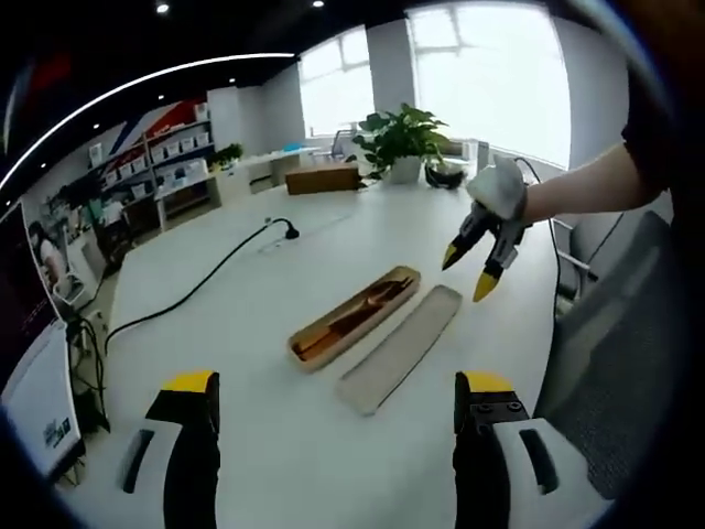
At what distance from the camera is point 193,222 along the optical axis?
32.69 inches

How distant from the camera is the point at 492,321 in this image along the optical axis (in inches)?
11.70

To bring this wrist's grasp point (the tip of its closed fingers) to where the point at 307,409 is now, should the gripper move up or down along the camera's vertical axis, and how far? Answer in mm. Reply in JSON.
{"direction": "down", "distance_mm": 106}

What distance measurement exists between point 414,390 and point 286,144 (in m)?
5.34

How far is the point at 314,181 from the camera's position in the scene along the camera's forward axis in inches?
35.28

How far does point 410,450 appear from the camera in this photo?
0.17 m

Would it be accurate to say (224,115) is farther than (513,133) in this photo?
Yes

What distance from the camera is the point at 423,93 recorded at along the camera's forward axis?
2066mm

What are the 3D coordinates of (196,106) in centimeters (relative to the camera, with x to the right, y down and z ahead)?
(-333.8, -364.2, 348.2)

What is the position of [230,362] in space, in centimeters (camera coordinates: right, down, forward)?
(-15.9, 13.0, 27.9)

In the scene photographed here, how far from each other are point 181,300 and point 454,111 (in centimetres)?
282.9

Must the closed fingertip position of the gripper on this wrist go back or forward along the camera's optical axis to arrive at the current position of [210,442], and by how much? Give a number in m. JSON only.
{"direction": "back", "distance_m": 0.074}

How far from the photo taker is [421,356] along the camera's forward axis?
0.884ft

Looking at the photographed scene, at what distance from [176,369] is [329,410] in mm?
239

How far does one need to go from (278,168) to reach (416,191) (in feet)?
10.02

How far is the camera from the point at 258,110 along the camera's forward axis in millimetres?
4491

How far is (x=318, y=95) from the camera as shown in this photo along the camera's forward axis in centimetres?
328.5

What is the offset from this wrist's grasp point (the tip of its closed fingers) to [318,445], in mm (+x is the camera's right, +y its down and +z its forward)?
(-24, 130, 62)

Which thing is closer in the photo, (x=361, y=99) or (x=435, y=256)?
(x=435, y=256)

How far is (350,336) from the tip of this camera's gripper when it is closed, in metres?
0.18

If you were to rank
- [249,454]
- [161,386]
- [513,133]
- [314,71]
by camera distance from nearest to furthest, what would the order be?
[249,454]
[161,386]
[513,133]
[314,71]

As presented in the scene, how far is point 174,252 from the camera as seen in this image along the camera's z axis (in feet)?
1.97

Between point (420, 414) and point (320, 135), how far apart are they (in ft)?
14.35

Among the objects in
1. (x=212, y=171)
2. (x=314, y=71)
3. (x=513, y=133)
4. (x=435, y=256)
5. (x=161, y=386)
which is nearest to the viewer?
(x=161, y=386)

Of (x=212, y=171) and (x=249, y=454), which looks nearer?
(x=249, y=454)

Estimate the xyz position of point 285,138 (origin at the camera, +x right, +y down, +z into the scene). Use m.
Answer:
(-1.303, -2.863, 4.463)

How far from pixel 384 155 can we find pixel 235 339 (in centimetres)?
84.9
